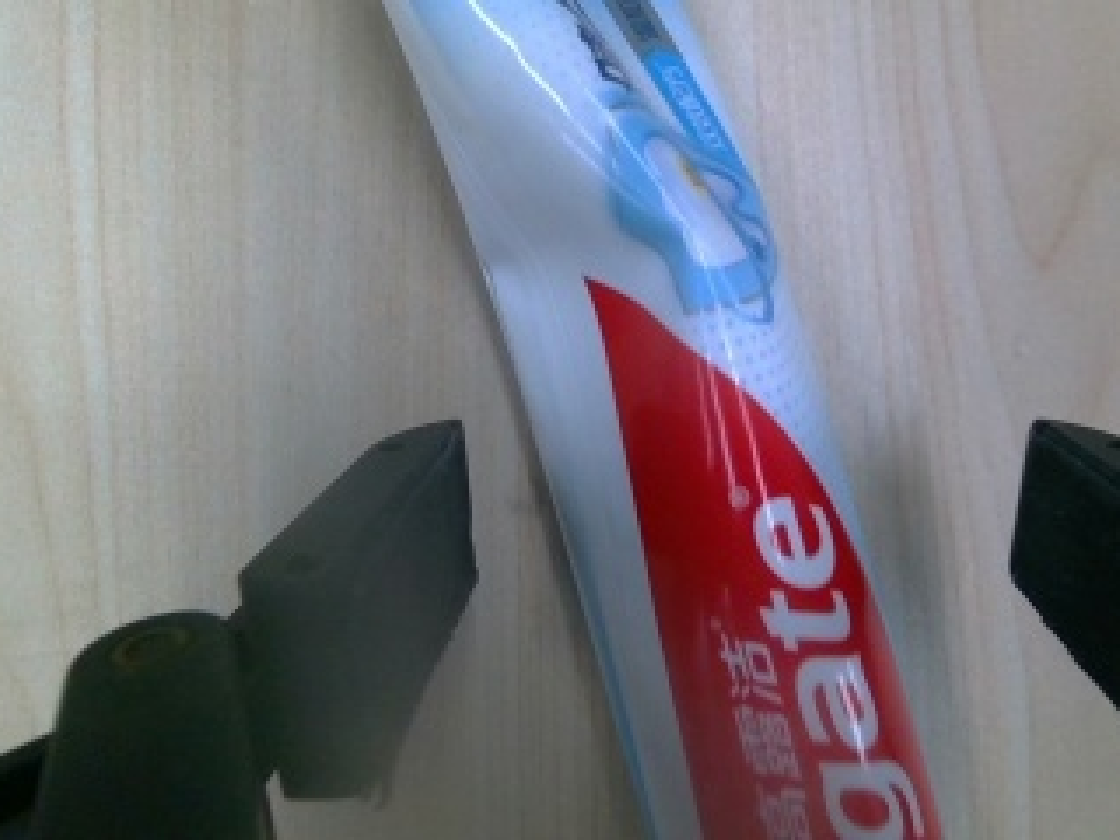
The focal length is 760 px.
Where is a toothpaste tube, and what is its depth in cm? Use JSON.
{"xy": [607, 190], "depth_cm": 9.3}
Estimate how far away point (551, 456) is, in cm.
10.4
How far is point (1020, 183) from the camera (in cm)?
13.0
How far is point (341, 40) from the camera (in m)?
0.125
